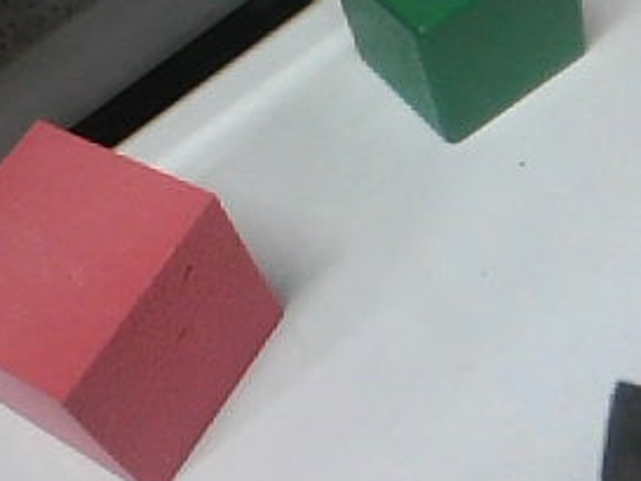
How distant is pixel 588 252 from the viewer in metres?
0.30

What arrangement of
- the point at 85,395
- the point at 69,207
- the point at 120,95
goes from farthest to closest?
the point at 120,95
the point at 69,207
the point at 85,395

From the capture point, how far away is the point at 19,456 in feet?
1.02

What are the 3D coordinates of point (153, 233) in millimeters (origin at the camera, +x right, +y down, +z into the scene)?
(-38, -2, 263)

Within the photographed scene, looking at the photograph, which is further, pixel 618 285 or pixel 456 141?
pixel 456 141

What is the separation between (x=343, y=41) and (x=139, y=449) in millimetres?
150

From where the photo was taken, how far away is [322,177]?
335 mm

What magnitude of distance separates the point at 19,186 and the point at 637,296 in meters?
0.15

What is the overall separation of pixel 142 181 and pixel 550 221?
0.358 feet

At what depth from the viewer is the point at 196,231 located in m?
0.26

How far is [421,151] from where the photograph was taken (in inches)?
13.02

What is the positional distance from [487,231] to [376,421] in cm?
6.1

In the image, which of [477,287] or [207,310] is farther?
[477,287]

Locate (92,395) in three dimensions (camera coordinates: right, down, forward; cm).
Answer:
(-5.0, 3.4, 25.4)

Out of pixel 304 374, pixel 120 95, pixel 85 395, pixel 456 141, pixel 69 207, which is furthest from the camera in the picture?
pixel 120 95

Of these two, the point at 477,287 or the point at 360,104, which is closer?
the point at 477,287

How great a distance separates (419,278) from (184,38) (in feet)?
0.38

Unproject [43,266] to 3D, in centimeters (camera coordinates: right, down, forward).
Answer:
(-6.5, 0.6, 26.6)

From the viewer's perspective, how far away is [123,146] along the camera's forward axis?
361 millimetres

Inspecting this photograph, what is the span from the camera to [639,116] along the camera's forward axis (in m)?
0.32

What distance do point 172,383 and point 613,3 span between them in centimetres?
17.2

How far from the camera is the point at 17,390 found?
272 mm

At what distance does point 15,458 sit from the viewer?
0.31 metres
